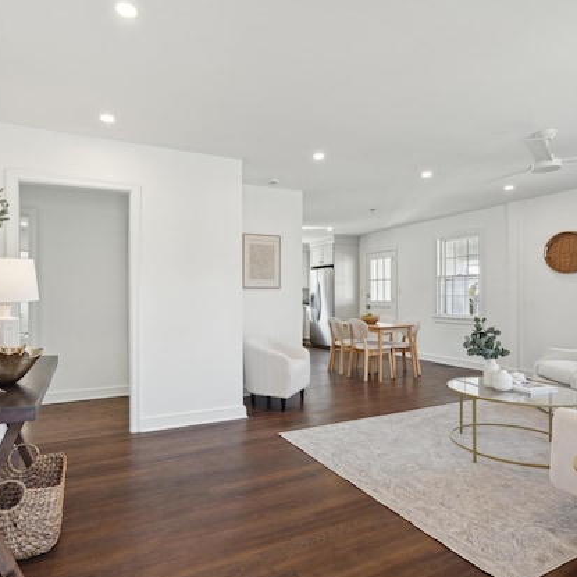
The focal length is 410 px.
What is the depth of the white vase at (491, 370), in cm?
329.1
